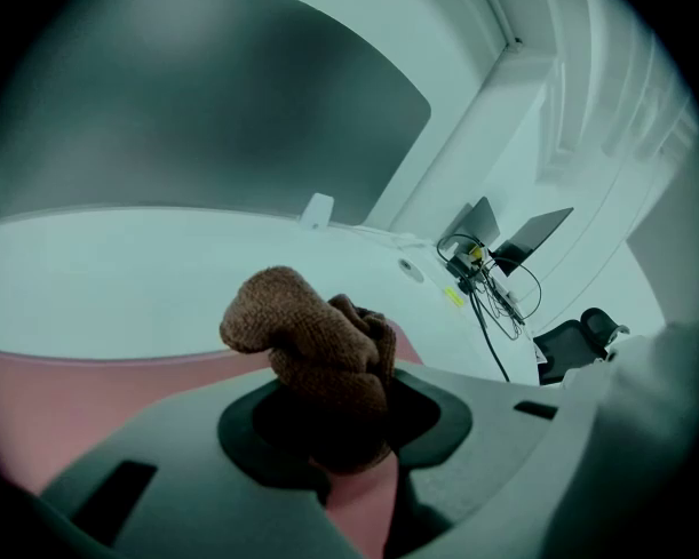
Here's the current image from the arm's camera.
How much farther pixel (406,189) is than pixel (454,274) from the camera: twenty-eight centimetres.
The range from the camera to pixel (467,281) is thirty-two centimetres.
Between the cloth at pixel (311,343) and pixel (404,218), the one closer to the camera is the cloth at pixel (311,343).
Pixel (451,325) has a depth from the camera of twenty-seven centimetres.
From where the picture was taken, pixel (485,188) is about fifty centimetres away.
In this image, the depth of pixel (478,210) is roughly fifty-two centimetres.
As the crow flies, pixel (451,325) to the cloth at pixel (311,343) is twenty-nine centimetres.
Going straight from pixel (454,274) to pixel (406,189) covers forty-five centimetres.
